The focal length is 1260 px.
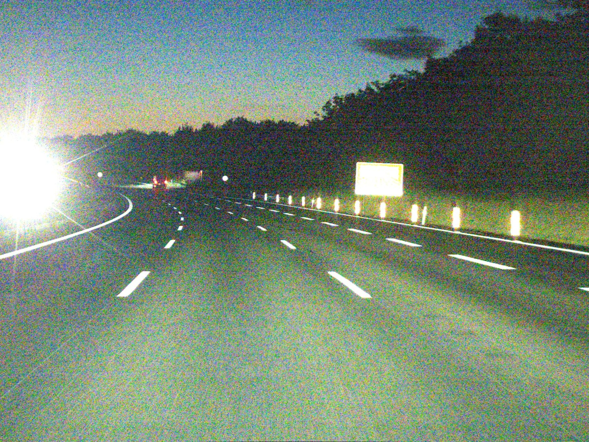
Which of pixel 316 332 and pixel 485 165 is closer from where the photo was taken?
pixel 316 332

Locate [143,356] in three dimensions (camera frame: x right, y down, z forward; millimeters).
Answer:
(-1442, 1284, 12012)

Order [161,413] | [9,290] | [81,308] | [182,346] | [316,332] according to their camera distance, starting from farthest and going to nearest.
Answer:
1. [9,290]
2. [81,308]
3. [316,332]
4. [182,346]
5. [161,413]

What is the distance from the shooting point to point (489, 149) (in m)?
67.8

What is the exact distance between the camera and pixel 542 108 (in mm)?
62399

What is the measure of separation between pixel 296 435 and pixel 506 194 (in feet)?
198

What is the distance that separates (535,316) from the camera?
1637 centimetres

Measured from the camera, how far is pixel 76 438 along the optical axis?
7951 millimetres

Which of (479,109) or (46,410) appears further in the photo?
(479,109)

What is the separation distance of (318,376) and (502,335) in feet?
12.6

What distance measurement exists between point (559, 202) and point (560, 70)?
8.19m

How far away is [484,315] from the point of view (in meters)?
16.3

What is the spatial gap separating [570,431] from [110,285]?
1389 centimetres

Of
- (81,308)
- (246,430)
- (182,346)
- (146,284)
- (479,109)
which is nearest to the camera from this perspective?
(246,430)

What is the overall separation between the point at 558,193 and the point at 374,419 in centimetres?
5189

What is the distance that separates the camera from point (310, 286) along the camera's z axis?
2140cm

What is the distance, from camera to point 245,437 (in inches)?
318

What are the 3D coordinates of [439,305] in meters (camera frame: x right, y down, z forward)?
(2.07, 1.20, 18.05)

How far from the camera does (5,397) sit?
31.4 feet

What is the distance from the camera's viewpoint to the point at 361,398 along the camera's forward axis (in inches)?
379

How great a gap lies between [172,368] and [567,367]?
11.7 feet

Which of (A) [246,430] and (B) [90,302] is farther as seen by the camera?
(B) [90,302]

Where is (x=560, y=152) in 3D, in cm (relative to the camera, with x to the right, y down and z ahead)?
(1210, -309, 5747)
